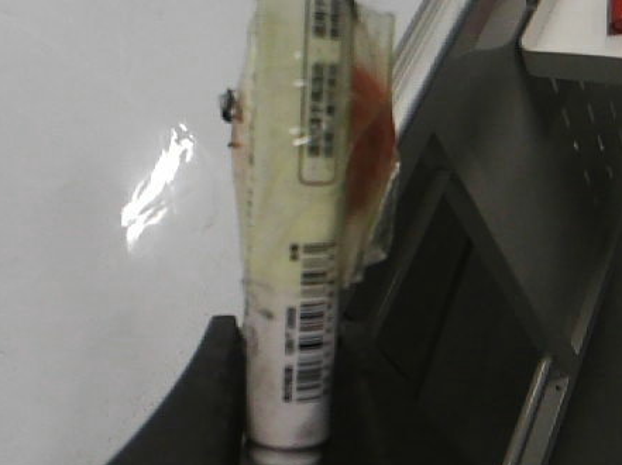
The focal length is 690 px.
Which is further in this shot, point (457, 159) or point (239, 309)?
point (457, 159)

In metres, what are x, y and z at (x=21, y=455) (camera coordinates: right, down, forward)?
(-0.089, 0.068, 0.220)

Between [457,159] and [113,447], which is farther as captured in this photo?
[457,159]

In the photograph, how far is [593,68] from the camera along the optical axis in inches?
17.61

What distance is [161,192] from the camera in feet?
0.81

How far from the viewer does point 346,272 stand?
0.11 m

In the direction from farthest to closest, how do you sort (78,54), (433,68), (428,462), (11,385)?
(433,68) → (78,54) → (11,385) → (428,462)

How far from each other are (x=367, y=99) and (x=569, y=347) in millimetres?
574

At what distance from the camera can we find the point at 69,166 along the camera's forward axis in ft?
0.78

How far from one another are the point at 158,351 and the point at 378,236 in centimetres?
13.9

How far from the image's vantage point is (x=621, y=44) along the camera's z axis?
453 mm

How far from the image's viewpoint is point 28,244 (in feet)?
0.75

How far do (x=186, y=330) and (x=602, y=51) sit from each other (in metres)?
0.34

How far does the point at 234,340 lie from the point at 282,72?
4.0 cm

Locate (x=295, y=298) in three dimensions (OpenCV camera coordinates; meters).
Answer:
(-0.002, 0.010, 0.104)

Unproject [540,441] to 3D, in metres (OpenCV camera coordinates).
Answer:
(0.192, 0.174, 0.611)

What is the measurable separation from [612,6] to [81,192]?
385mm

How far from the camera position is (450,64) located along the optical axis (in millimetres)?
311

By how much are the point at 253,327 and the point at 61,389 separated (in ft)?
0.47

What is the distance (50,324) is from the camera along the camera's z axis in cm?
22.8

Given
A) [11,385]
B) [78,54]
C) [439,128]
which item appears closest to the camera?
[11,385]

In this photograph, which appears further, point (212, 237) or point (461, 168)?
point (461, 168)

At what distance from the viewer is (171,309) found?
242mm
